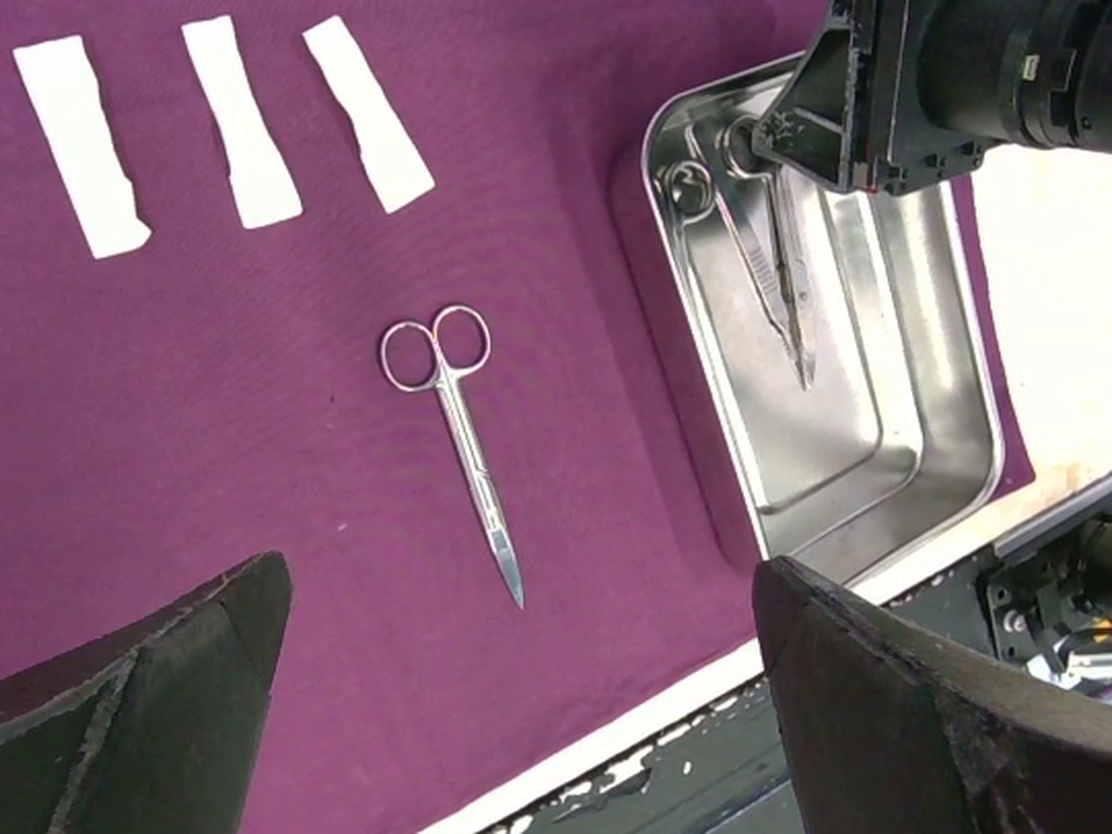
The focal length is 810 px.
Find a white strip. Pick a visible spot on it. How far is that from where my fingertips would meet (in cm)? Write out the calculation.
Where the fingertips would meet: at (522, 578), depth ≈ 14.9 cm
White strip: at (56, 71), depth ≈ 27.5 cm
Ahead = object depth - fingertip depth = 27.5 - 14.9 = 12.6 cm
Right of the fingertips ≈ -16.0 cm
Down from the fingertips ≈ -15.9 cm
Distance = √(ahead² + right² + down²) = √(12.6² + (-16.0)² + (-15.9)²) = 25.8 cm
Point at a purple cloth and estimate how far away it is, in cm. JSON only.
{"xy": [83, 433], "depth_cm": 29.5}
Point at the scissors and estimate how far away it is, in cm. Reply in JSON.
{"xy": [445, 379], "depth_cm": 34.4}
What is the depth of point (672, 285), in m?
0.35
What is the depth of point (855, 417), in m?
0.43
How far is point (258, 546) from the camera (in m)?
0.33
